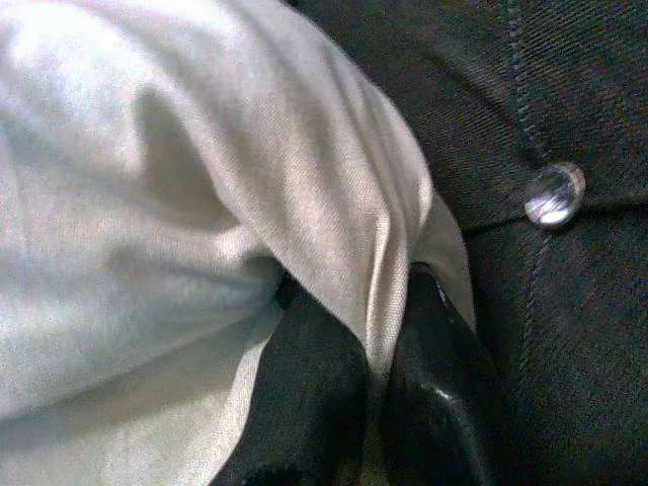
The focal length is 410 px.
In this image, the depth of pixel (247,51) is roughly 7.1 cm.
The distance of pixel (225,192) from pixel (130,86) is about 2.3 cm.
The distance between the lens and pixel (142,155) is 6.6 cm.
